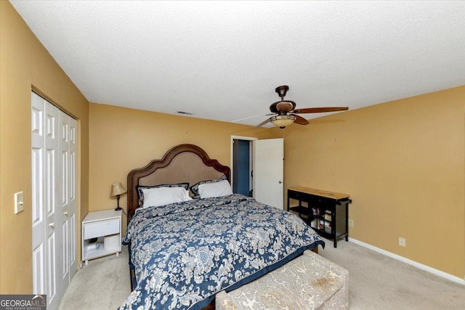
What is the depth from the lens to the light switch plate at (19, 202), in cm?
113.4
